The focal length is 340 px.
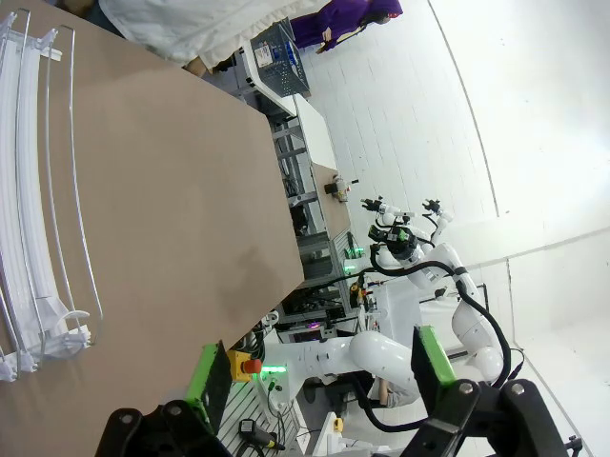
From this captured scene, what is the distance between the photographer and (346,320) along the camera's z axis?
2.828 meters

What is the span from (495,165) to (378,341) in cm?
408.5

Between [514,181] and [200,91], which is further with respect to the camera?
[514,181]

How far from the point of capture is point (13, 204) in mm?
262

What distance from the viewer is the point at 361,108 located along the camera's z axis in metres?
4.575

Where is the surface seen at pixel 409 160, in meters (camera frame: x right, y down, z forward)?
(1.320, -1.173, 4.441)

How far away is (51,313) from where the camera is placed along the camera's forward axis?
0.269 m

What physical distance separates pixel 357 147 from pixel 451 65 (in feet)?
5.988

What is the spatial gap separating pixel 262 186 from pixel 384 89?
4179 mm

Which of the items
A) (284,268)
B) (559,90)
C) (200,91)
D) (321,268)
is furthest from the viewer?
(559,90)

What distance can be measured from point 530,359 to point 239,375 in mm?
4226

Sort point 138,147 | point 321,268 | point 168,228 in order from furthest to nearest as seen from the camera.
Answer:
point 321,268 → point 168,228 → point 138,147

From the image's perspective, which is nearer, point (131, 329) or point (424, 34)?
point (131, 329)

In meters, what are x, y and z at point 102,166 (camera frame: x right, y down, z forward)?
(-0.291, -0.113, 0.410)

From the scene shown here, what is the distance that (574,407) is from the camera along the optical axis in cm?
234.2

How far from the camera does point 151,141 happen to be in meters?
0.525

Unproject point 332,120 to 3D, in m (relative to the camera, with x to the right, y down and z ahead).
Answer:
(0.292, -1.819, 4.716)

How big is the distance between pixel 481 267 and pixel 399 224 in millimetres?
3813

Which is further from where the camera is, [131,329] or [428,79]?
[428,79]

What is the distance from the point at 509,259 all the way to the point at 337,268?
111.94 inches

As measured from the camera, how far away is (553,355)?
11.188 ft

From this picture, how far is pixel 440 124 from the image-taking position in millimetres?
4253

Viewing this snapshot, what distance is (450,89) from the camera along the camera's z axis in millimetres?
4150
